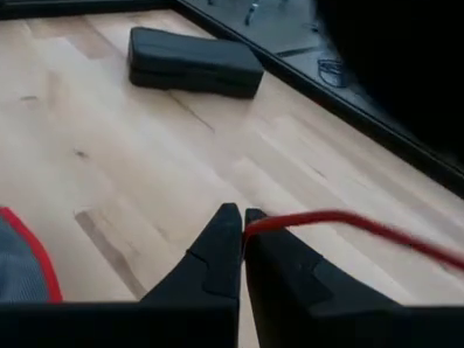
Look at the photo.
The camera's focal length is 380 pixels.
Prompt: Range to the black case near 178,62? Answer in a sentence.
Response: The scene depth at the black case near 178,62 is 426 millimetres.

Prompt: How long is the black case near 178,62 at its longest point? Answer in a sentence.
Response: The overall length of the black case near 178,62 works out to 158 millimetres.

